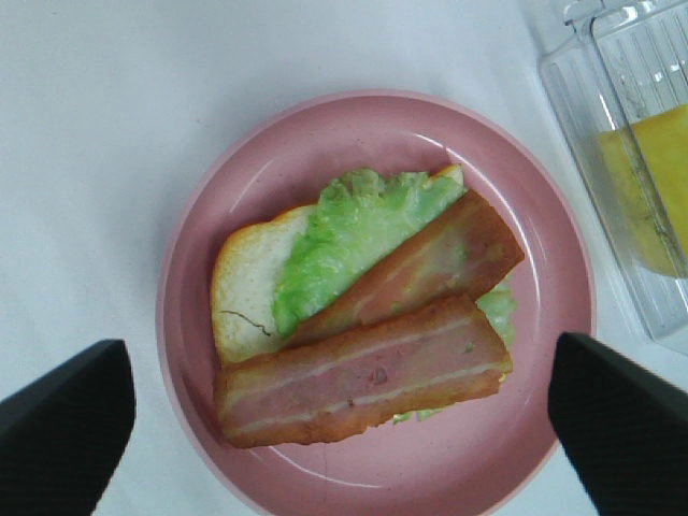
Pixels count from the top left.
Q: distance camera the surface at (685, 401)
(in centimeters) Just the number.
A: 8.9
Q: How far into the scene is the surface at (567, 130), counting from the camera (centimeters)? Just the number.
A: 29.5
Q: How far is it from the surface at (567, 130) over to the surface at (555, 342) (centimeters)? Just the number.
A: 11.6
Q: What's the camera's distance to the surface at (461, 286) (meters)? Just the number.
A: 0.249
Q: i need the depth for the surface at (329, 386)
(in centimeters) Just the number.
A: 23.3
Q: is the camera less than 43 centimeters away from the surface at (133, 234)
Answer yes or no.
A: yes
